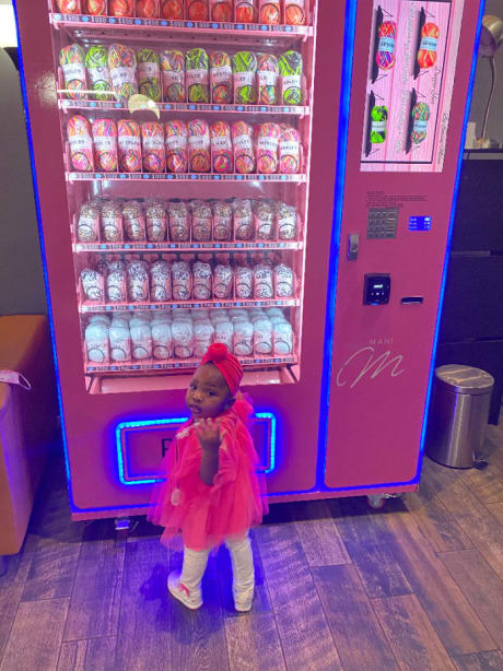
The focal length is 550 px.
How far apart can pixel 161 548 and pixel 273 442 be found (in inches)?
28.7

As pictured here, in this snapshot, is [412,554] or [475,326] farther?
[475,326]

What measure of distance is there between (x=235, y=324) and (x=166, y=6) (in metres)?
1.34

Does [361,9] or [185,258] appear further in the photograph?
[185,258]

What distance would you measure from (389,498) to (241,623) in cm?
113

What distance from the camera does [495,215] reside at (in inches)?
128

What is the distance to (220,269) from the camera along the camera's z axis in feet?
8.10

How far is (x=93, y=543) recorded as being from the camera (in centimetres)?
260

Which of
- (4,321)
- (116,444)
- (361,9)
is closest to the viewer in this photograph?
(361,9)

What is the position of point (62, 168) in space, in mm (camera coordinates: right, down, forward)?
(-728, -644, 2106)

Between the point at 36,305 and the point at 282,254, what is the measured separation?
64.7 inches

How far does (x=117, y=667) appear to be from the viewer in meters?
1.99

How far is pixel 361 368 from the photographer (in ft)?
8.40

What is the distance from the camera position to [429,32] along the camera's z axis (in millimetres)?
2156

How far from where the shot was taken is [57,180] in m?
2.11

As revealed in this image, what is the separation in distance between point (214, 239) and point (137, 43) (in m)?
0.90

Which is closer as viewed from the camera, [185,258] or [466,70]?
[466,70]

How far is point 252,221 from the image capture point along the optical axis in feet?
8.01

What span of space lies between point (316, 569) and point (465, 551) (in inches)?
28.7

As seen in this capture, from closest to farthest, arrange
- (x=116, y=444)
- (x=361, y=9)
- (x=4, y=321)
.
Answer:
(x=361, y=9), (x=116, y=444), (x=4, y=321)

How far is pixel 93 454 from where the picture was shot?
2486 millimetres

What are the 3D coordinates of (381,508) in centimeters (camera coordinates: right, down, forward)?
(68, 91, 287)

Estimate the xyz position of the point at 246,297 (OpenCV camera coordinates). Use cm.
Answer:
(-2, -17, 251)
